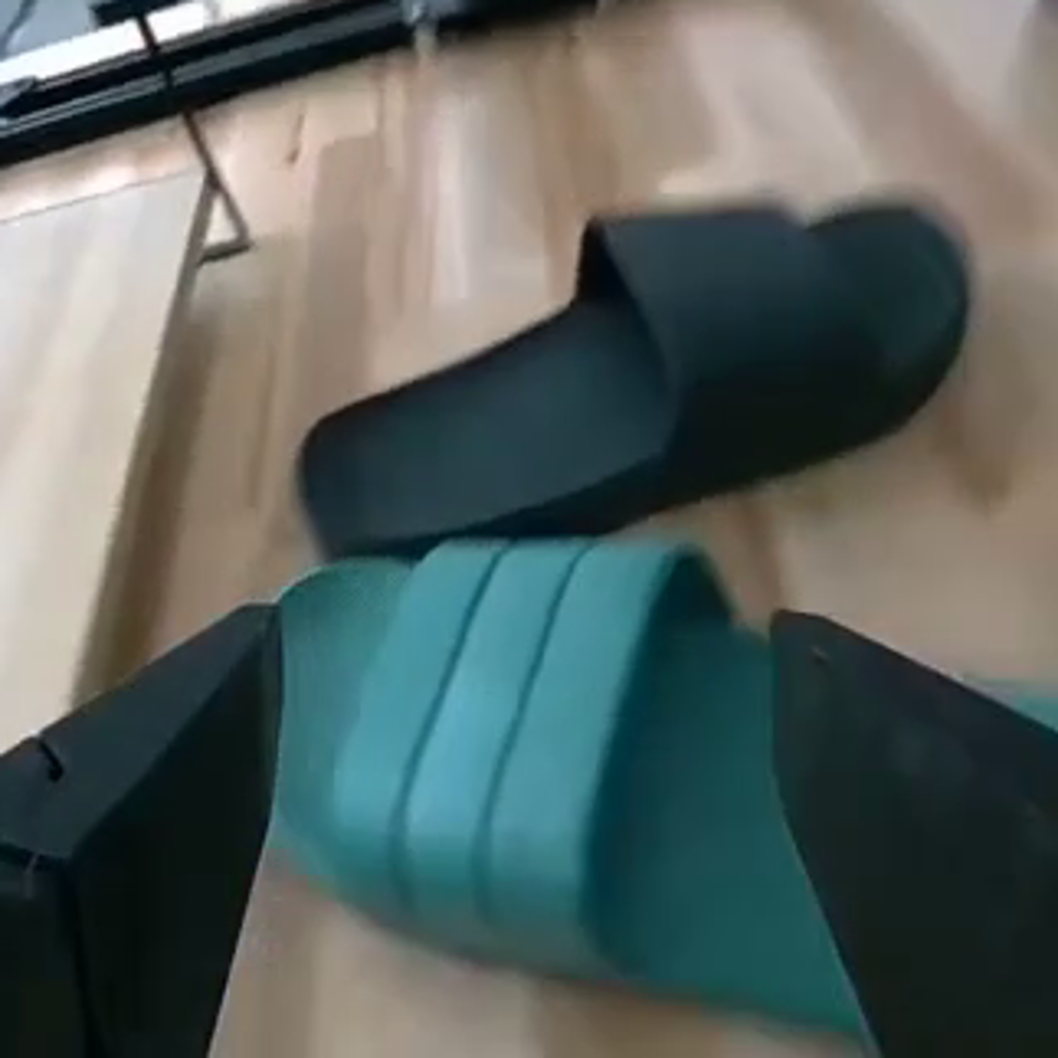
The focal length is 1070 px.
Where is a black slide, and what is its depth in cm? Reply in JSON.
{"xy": [748, 348], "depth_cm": 31.8}
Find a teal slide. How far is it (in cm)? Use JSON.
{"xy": [529, 807], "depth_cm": 23.2}
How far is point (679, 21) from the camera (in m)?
0.573
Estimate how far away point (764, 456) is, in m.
0.336
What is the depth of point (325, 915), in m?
0.289
